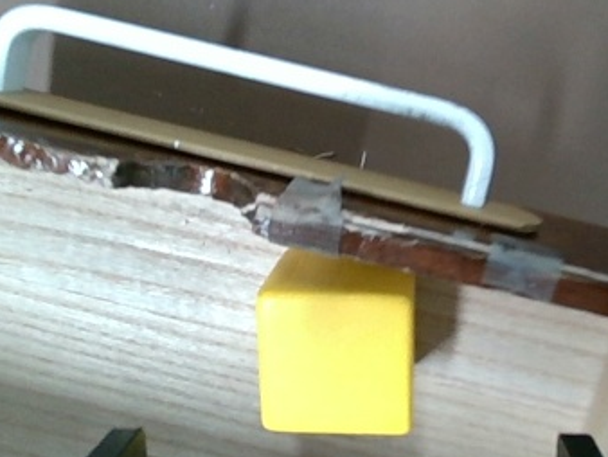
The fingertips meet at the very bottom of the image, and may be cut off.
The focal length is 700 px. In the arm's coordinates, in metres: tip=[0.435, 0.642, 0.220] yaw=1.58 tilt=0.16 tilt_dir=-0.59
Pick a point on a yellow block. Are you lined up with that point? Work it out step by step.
Yellow block: at (333, 315)
Spot straight below the gripper: (383, 342)
Error right in the picture ≈ -0.015 m
Error up in the picture ≈ 0.009 m
Picture right, in the arm's axes = (cos(yaw), sin(yaw)) = (cos(1.58), sin(1.58)) = (-0.009, 1.000)
Picture up, in the arm's axes = (-sin(yaw), cos(yaw)) = (-1.000, -0.009)
Move = error right × picture right + error up × picture up = -0.015 × (-0.009, 1.000) + 0.009 × (-1.000, -0.009) = (-0.009, -0.015) m
Target = tip + move = (0.435, 0.642) + (-0.009, -0.015) = (0.426, 0.627) m
Distance to move = √((-0.009)² + (-0.015)²) = 0.017 m
Lined up (within 0.02 m)? 0.017 < 0.02, so yes
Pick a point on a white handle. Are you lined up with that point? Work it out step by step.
White handle: at (13, 33)
Spot straight below the gripper: (383, 342)
Error right in the picture ≈ -0.118 m
Error up in the picture ≈ 0.097 m
Picture right, in the arm's axes = (cos(yaw), sin(yaw)) = (cos(1.58), sin(1.58)) = (-0.009, 1.000)
Picture up, in the arm's axes = (-sin(yaw), cos(yaw)) = (-1.000, -0.009)
Move = error right × picture right + error up × picture up = -0.118 × (-0.009, 1.000) + 0.097 × (-1.000, -0.009) = (-0.096, -0.119) m
Target = tip + move = (0.435, 0.642) + (-0.096, -0.119) = (0.339, 0.523) m
Distance to move = √((-0.096)² + (-0.119)²) = 0.153 m
Lined up (within 0.02 m)? 0.153 ≥ 0.02, so no
